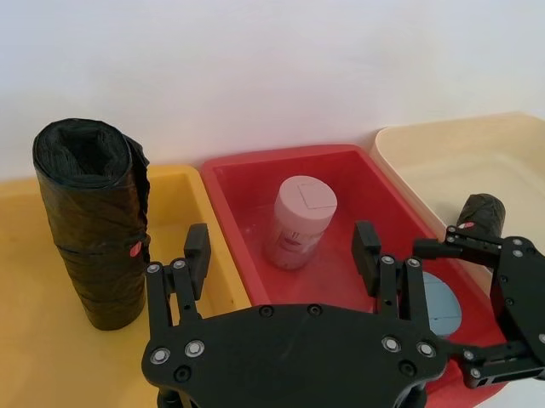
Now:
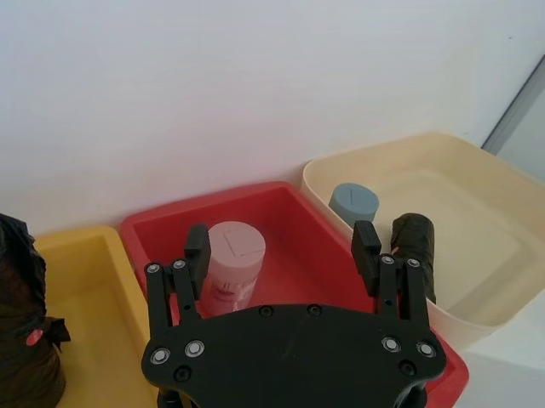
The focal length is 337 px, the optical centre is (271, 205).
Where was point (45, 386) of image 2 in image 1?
[135, 295]
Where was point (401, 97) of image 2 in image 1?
[494, 68]
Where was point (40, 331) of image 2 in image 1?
[139, 246]
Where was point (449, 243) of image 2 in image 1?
[519, 232]
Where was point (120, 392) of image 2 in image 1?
hidden
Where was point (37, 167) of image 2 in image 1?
[142, 101]
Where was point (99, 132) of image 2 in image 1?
[198, 73]
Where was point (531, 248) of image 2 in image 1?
out of view
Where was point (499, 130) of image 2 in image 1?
out of view
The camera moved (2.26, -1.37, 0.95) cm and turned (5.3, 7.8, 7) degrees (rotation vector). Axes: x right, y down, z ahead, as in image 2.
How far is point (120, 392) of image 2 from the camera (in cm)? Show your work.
In image 1: hidden, so can't triangulate
Depth: about 24.6 cm
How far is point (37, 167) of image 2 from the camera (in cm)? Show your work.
In image 1: (142, 101)
Lens distortion: small
Corrected for the turn = (142, 101) rotated by (-5.3, -7.8, -7) degrees = (79, 148)
Parallax in x = 79 - 37 = 42 px
Pixels from centre = 79 - 271 = -192 px
Depth = (focal length * move right - pixels from centre * move ahead) / parallax = (337 * 2.26 - (-192) * 0.95) / 42 = (761.62 - (-182.4)) / 42 = 944.02 / 42 = 22.5 cm
